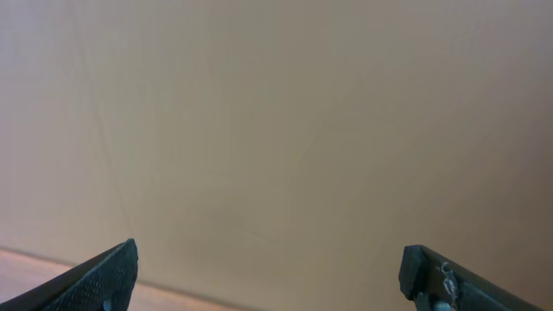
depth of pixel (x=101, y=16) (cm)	30.0
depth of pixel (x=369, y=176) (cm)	30.3
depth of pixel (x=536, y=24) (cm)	21.2
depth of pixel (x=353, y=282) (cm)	38.2
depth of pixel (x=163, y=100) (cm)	32.7
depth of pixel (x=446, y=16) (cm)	22.3
